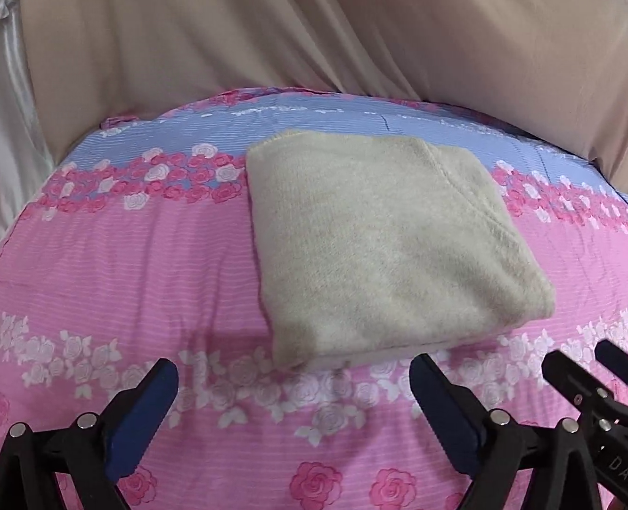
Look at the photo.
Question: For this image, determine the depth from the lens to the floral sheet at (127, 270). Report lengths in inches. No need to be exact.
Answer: Approx. 9 in

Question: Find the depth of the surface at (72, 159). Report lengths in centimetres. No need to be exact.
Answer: Approx. 37 cm

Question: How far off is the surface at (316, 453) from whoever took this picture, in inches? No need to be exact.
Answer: Approx. 6 in

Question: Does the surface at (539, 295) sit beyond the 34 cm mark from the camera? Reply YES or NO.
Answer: NO

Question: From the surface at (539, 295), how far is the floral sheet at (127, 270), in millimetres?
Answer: Approx. 370 mm

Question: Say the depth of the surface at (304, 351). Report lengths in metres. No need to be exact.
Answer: Approx. 0.16 m

